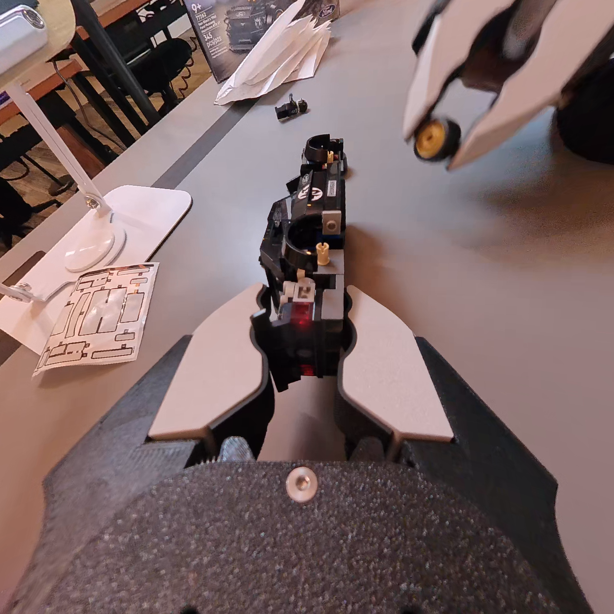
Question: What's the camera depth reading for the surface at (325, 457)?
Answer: Roughly 5.8 in.

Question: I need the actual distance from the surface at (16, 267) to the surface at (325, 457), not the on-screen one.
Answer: 18.1 in

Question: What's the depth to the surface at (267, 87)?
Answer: 14.6 in.

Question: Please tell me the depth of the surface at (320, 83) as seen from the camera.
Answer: 14.9 in or so.

